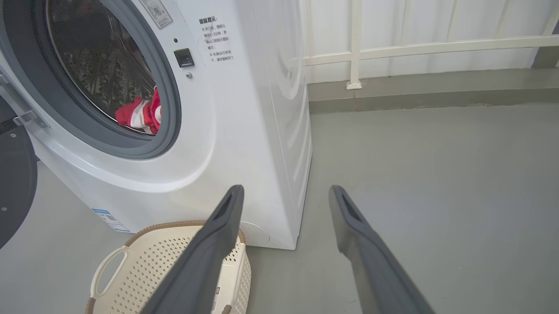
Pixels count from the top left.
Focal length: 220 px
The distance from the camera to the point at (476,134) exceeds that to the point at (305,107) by 5 inches.
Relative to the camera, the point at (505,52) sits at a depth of 35 inches.
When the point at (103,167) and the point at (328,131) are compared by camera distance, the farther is the point at (328,131).
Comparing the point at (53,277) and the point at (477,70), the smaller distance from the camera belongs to the point at (53,277).
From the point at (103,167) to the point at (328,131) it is 29 inches.
